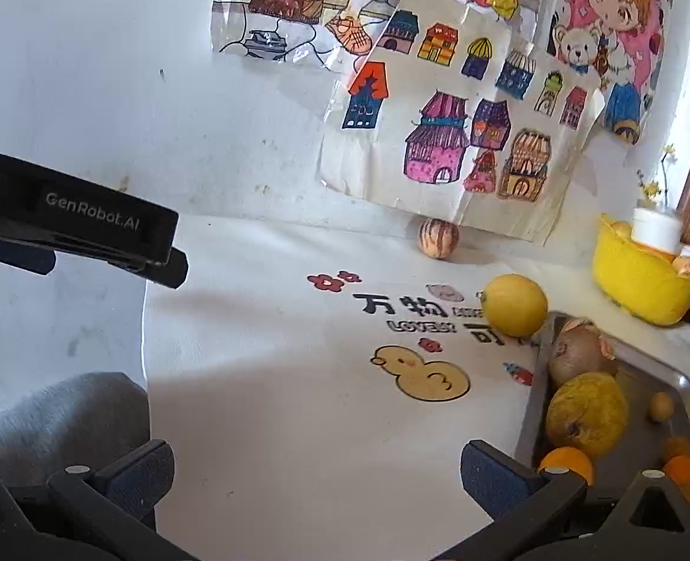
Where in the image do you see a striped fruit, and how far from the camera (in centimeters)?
[439, 239], 49.1 centimeters

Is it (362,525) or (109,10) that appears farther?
(109,10)

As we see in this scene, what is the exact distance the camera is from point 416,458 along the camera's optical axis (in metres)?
0.225

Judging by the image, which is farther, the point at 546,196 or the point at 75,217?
the point at 546,196

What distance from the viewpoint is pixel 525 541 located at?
58 mm

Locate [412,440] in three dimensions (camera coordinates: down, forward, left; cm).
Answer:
(8.8, 23.6, -3.8)

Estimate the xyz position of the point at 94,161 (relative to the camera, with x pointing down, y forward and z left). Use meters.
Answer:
(-0.130, 0.396, 0.252)

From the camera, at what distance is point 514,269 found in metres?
0.567

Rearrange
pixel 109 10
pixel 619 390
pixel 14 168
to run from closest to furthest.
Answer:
pixel 14 168 < pixel 619 390 < pixel 109 10

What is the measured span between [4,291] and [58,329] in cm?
8.5

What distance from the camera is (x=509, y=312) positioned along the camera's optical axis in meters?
0.364

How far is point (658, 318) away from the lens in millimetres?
518

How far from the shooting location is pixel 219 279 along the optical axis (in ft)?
1.137

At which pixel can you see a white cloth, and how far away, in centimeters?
(289,451), 20.9 centimeters

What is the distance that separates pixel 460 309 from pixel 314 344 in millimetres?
170

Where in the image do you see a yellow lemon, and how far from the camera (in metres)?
(515, 305), 0.363 metres

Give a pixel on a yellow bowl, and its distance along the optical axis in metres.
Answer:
(640,284), 0.512 metres

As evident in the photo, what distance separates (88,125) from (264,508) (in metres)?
0.398

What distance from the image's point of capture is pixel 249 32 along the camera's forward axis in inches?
15.14

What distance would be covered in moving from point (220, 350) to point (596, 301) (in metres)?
0.513

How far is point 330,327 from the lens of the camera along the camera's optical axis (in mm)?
324
